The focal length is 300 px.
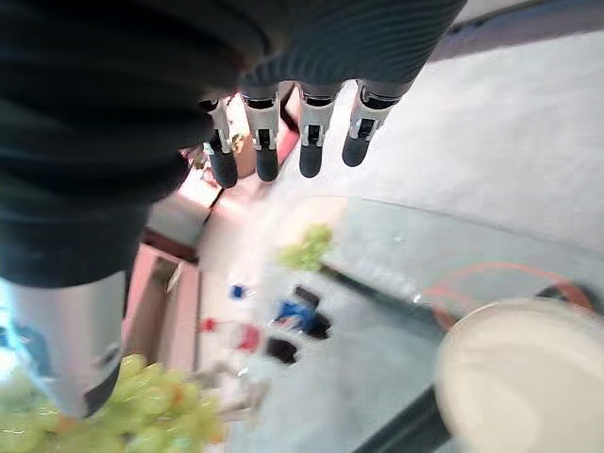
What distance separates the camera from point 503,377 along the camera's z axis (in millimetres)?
335

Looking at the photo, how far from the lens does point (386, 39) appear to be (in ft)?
0.225

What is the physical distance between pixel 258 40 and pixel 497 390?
1.376 ft

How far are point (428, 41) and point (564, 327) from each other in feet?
1.230

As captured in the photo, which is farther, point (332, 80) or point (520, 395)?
point (520, 395)

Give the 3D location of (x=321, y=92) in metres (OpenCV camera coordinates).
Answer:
(0.015, -0.069, 0.134)

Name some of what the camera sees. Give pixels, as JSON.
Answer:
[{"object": "plate", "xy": [528, 377]}]

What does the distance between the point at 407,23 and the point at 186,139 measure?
0.178 ft

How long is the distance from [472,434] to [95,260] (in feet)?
1.348

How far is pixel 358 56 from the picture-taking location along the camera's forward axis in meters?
0.073

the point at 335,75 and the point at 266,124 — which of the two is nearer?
the point at 335,75

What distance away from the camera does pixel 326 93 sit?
0.138 m

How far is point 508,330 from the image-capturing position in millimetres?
352

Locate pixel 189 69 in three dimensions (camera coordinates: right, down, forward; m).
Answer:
(-0.015, -0.027, 0.045)

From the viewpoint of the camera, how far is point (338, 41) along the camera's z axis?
67 mm

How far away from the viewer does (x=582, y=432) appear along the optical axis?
0.264 meters

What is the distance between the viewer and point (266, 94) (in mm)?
132

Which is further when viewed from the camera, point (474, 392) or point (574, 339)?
point (474, 392)
